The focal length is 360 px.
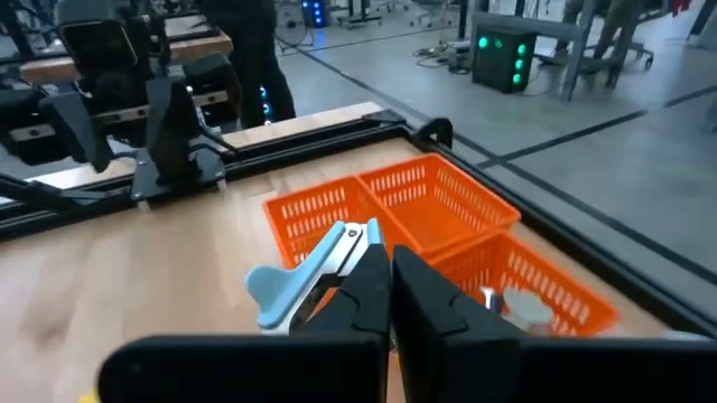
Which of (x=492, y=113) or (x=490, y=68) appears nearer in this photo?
(x=492, y=113)

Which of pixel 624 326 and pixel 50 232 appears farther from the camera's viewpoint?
pixel 50 232

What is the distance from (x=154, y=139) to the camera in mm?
303

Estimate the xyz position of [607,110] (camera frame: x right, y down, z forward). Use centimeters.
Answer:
(192.5, -70.0, 275.5)

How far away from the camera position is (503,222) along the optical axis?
33.9 cm

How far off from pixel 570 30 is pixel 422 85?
1276 millimetres

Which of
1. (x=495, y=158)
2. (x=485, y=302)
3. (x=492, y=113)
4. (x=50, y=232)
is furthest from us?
(x=492, y=113)

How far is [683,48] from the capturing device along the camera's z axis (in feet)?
12.90

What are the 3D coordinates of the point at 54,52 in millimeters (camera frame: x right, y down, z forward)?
(-1227, -607, 1460)

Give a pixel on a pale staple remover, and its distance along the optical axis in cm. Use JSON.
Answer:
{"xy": [319, 269], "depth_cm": 11.8}

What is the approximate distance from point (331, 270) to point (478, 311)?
58mm

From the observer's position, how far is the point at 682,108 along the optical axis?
2.70 m

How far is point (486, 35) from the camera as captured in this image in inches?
129.41

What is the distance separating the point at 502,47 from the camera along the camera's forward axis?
10.416ft

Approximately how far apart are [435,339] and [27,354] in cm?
41.5

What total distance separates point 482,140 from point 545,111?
765 millimetres

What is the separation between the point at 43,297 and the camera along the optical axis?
0.38 m

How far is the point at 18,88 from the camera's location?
0.952ft
